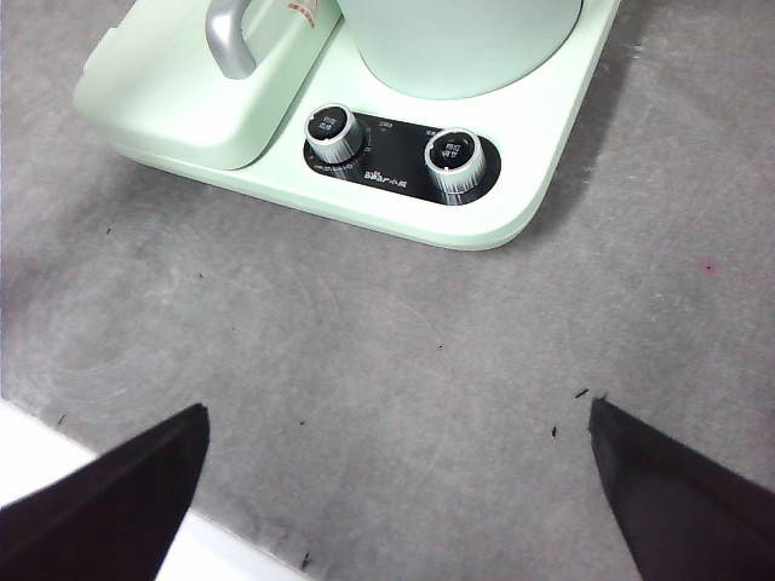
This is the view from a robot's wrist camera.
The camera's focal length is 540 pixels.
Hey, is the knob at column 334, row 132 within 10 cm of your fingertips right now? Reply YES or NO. NO
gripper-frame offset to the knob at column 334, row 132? left 3.9 cm, then up 4.0 cm, then forward 24.8 cm
